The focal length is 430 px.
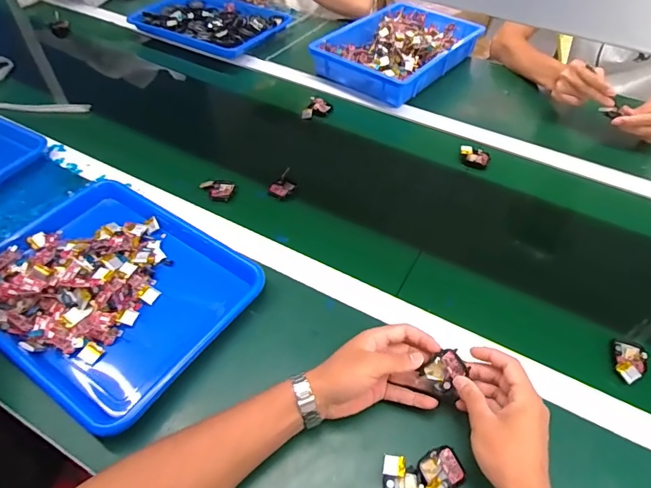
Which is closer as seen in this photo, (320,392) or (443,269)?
(320,392)

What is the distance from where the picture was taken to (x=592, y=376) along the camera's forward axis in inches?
20.31

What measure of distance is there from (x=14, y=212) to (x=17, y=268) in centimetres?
14.6

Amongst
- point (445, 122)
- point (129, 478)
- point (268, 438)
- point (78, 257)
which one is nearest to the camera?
point (129, 478)

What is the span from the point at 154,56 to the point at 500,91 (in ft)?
2.74

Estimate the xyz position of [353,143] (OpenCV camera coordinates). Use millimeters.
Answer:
(58, -201, 862)

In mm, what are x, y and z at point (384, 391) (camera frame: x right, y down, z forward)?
(65, 159, 460)

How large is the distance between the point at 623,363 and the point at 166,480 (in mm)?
500

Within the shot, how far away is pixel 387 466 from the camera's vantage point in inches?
16.62

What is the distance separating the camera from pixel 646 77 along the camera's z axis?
2.920 ft

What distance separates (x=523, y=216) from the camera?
42.90 inches

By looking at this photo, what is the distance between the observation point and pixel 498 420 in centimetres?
37.7

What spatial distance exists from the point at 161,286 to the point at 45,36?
1.14m

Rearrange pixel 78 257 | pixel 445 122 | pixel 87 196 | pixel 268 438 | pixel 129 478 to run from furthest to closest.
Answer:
1. pixel 445 122
2. pixel 87 196
3. pixel 78 257
4. pixel 268 438
5. pixel 129 478

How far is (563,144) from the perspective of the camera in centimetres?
83.5

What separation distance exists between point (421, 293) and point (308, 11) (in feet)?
3.06

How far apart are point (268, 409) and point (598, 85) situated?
30.11 inches

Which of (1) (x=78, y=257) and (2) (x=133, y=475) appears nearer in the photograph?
(2) (x=133, y=475)

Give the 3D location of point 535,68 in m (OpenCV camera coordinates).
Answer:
(0.436, -0.365, 0.868)

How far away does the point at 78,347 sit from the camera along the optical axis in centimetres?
50.6

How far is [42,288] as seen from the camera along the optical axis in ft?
1.78

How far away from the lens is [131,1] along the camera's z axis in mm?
1165

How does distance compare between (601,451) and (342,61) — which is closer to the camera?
(601,451)
